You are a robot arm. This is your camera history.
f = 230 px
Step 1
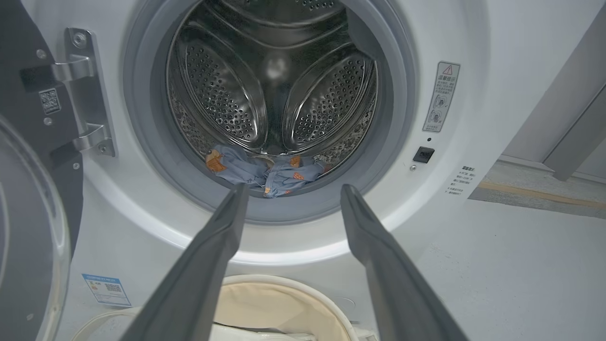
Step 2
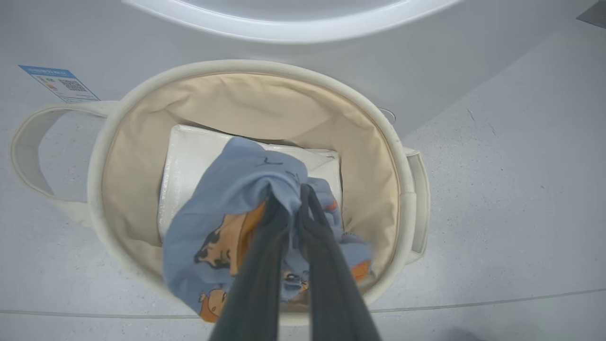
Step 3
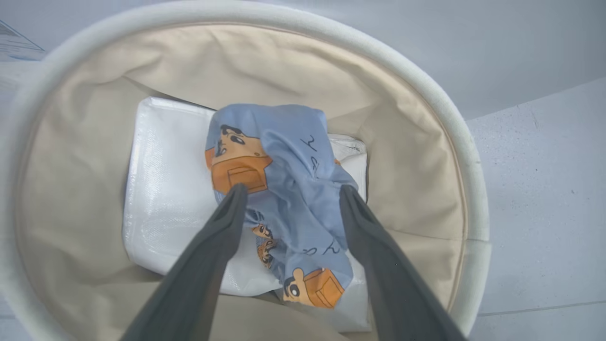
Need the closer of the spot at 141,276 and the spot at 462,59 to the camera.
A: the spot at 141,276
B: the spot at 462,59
B
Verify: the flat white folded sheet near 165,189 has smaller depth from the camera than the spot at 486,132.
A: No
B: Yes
B
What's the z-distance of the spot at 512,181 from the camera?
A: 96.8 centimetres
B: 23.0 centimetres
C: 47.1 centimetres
C
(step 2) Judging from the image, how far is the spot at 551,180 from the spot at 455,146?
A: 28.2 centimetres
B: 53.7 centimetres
A
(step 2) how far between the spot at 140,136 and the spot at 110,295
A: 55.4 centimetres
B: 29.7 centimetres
B
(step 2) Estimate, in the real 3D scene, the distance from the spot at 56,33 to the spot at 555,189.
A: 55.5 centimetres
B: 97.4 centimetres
B
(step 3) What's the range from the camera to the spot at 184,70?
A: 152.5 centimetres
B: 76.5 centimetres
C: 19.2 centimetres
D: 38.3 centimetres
C
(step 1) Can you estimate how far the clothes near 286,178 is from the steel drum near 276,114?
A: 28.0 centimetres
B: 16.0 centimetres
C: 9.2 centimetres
A
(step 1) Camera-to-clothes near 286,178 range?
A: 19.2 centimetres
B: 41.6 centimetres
B
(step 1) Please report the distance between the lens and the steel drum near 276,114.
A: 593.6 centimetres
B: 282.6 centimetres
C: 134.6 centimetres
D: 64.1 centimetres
D
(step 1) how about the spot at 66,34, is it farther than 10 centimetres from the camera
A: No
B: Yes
B
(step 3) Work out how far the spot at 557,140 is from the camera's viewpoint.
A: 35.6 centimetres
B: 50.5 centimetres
B
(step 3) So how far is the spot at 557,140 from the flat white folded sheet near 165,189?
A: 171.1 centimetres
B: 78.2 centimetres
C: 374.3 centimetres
B
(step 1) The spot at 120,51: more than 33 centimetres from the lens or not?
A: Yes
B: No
B
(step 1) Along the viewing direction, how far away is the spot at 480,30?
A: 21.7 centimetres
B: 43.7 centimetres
A
